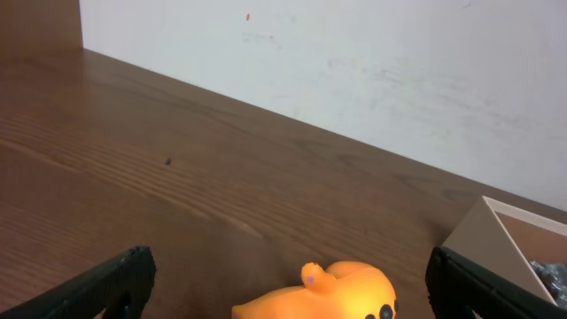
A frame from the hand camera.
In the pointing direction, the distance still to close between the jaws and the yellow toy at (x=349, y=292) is 77 mm.
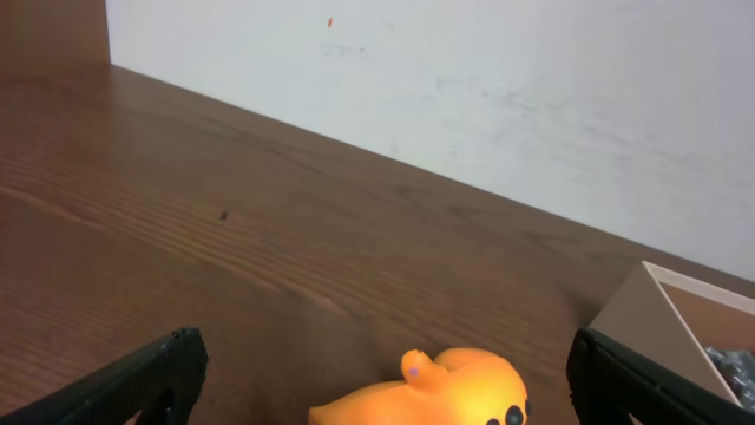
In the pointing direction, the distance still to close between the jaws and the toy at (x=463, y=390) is 76 mm.
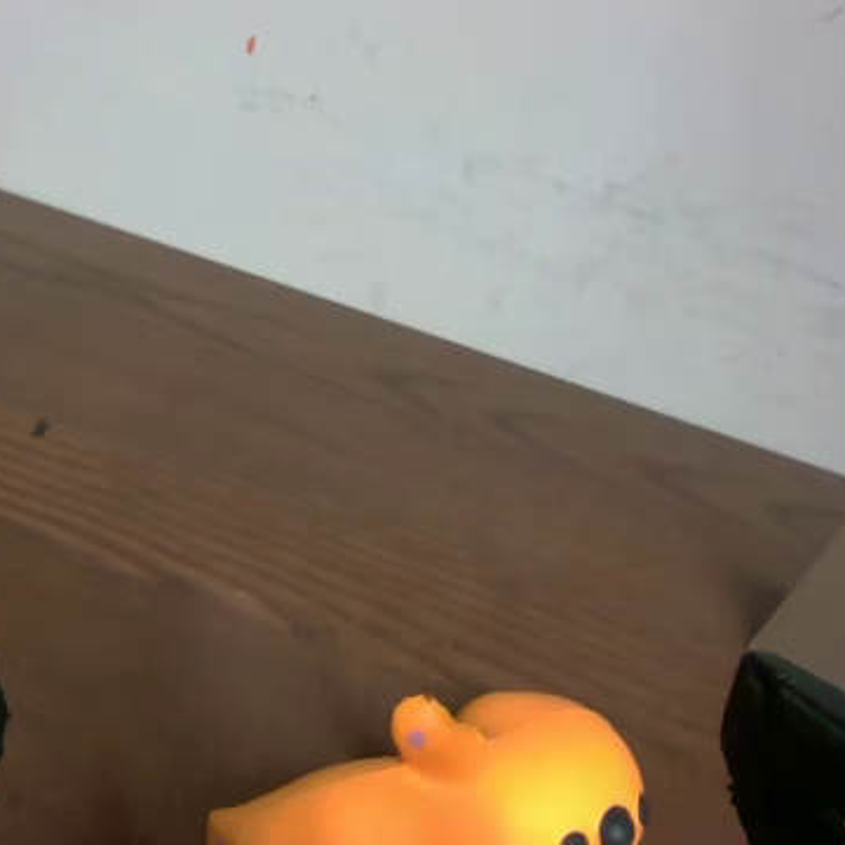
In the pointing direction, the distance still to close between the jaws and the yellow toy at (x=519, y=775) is 76 mm.
